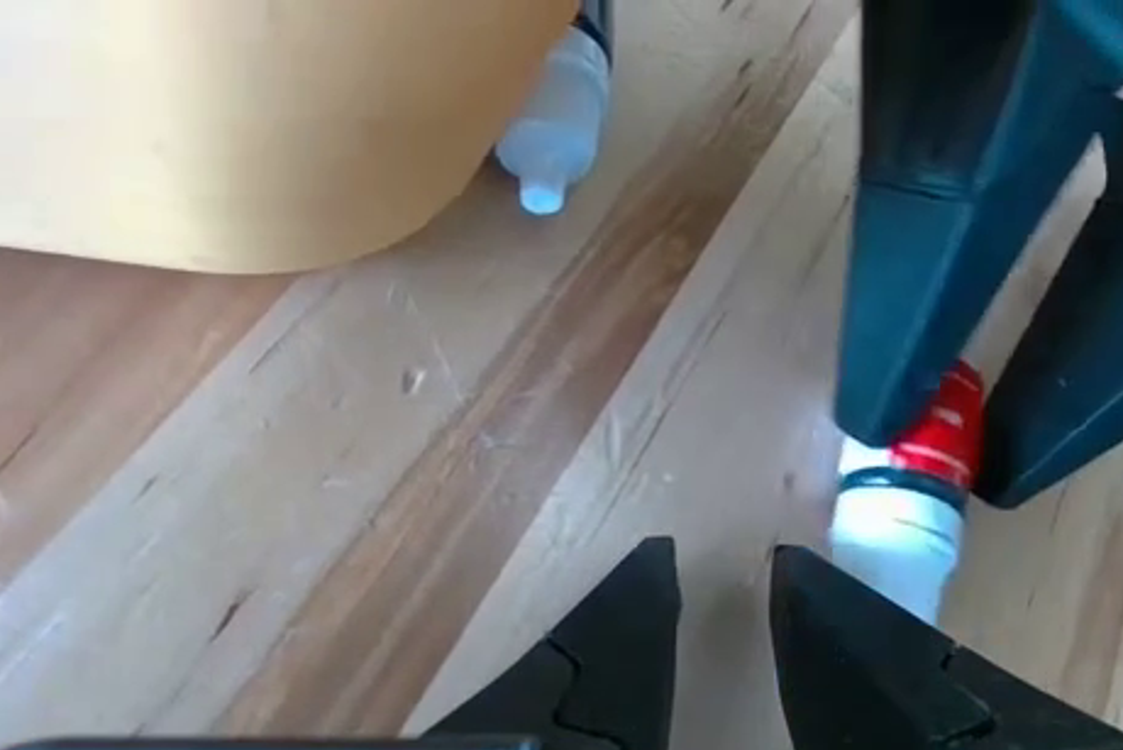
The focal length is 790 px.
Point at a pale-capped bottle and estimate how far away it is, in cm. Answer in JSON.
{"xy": [550, 142], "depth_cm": 11.1}
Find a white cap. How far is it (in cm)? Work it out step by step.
Location: (889, 546)
Opposite edges: (833, 525), (953, 567)
Size in pixels = sqrt((953 - 833)^2 + (567 - 525)^2) = 127 px
Physical size: about 1.7 cm
Distance = focal length * physical size / size in pixels = 790 * 1.7 / 127 = 10.6 cm
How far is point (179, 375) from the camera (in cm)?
9.6
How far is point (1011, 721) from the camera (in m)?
0.061
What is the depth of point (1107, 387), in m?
0.112
